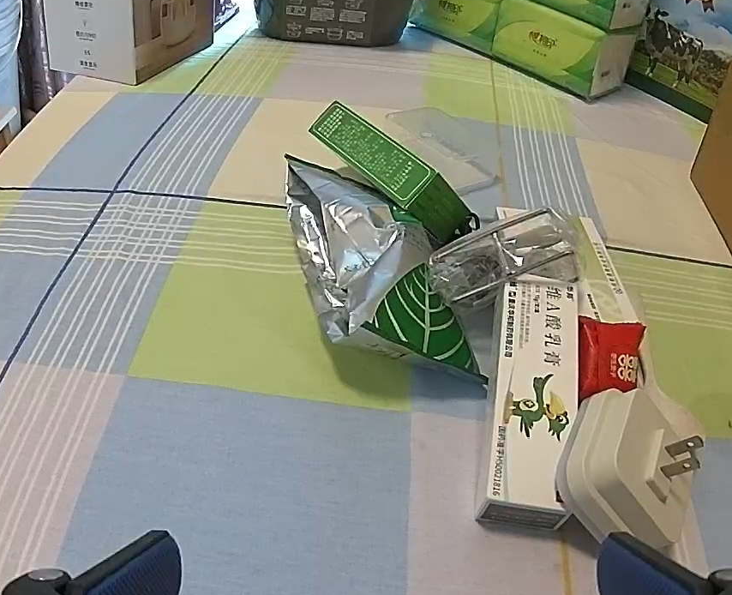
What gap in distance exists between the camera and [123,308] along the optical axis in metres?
0.351

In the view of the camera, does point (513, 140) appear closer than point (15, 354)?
No

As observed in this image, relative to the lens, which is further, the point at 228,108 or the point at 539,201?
the point at 228,108

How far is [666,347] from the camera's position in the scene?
0.366 m

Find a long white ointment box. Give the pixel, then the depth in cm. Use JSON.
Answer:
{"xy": [528, 394], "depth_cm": 27.1}

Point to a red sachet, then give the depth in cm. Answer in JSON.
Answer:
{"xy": [609, 356], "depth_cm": 31.1}

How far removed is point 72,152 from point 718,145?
1.775ft

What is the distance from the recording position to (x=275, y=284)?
37.7 centimetres

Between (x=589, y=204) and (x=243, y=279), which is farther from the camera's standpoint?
(x=589, y=204)

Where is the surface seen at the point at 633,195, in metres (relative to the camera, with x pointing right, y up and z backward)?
(0.223, 0.091, -0.504)

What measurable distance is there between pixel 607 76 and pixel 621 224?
10.53 inches

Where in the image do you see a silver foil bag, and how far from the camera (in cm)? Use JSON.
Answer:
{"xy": [357, 266], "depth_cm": 33.3}

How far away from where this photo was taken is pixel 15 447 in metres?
0.270

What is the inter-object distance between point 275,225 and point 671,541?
30.6 centimetres

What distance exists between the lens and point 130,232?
40.7 centimetres

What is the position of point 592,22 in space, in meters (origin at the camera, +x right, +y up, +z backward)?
(0.226, 0.288, -0.588)

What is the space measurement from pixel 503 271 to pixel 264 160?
24.1 cm

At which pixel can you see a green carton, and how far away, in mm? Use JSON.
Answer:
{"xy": [395, 167], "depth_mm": 390}

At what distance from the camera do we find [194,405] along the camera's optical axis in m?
0.303

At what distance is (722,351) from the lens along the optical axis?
1.214 ft

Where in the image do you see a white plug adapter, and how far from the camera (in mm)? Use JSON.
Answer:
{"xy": [631, 476], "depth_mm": 225}

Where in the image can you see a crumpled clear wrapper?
(502, 257)

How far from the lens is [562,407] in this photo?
0.268 meters
